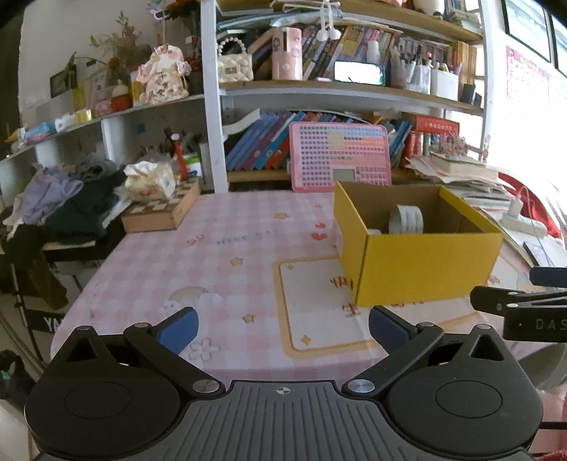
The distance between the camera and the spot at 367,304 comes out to 35.9 cm.
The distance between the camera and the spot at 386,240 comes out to 30.1 cm.
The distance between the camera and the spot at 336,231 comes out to 49.4 cm.
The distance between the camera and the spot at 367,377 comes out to 6.3 cm.
